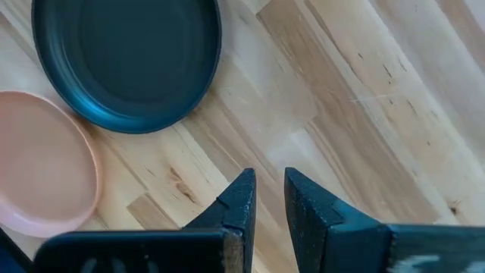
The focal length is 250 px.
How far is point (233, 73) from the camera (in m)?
0.260
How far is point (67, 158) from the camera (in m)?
0.308
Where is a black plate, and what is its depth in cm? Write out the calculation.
Position in the image: (125, 61)
Edges: (42, 67), (216, 67)
Apparent size = 216 - 42 = 174 px
Physical size ≈ 18.5 cm
Distance = focal length · physical size / apparent size = 250 · 18.5 / 174 = 26.6 cm
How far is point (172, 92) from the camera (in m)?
0.268
